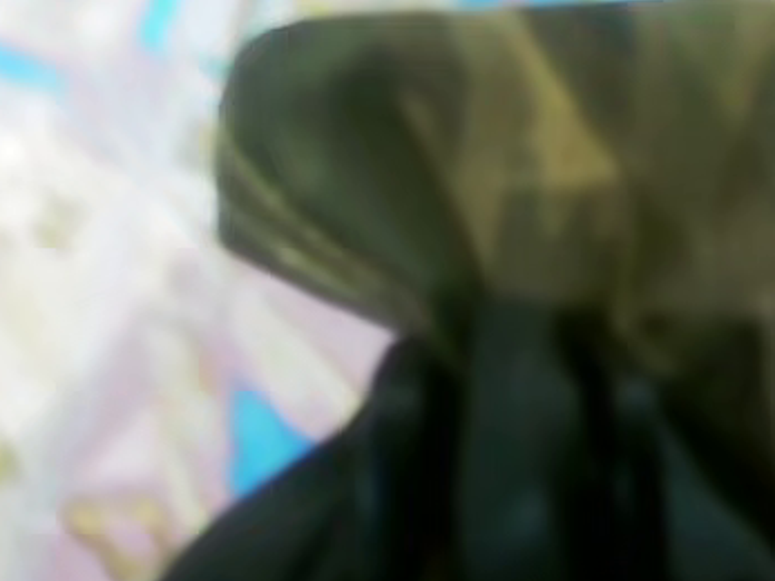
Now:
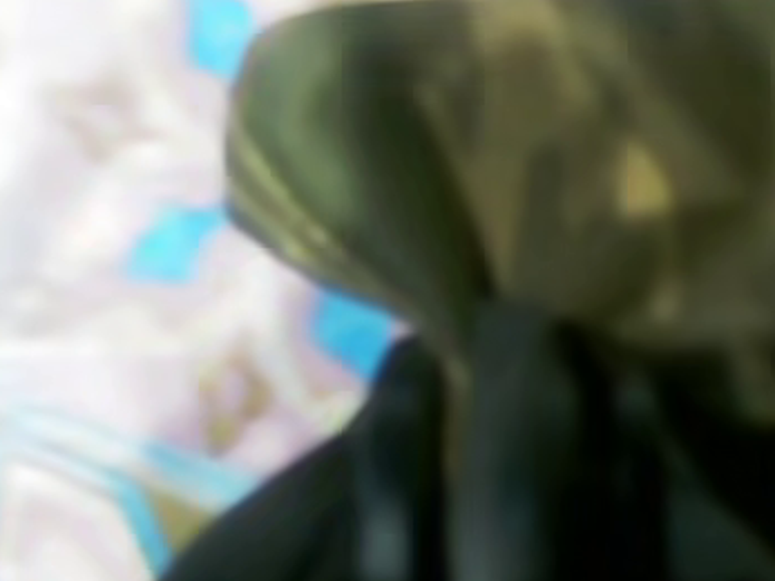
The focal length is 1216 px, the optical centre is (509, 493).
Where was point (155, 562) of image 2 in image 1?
out of view
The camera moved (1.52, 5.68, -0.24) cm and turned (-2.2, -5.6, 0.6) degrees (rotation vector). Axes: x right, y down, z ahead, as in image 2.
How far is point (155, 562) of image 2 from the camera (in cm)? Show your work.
In image 1: out of view, so can't triangulate
Depth by eye ≈ 18.5 cm
